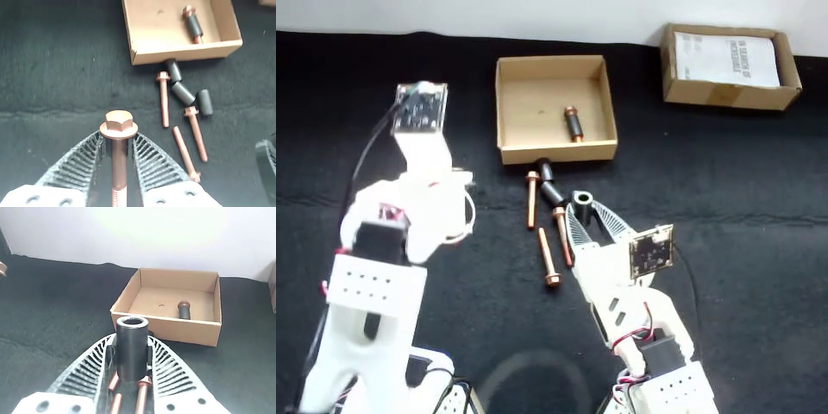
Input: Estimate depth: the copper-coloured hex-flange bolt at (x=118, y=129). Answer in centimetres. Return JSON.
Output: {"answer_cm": 11.4}
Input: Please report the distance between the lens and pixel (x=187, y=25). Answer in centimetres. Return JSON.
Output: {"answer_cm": 30.2}
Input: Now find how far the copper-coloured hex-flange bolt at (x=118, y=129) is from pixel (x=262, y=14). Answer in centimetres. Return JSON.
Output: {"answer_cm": 38.0}
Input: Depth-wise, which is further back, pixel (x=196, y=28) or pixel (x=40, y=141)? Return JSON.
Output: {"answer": "pixel (x=196, y=28)"}
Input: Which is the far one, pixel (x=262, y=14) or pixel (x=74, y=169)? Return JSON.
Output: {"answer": "pixel (x=262, y=14)"}
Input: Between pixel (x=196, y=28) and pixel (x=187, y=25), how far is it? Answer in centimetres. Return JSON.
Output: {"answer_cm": 2.0}
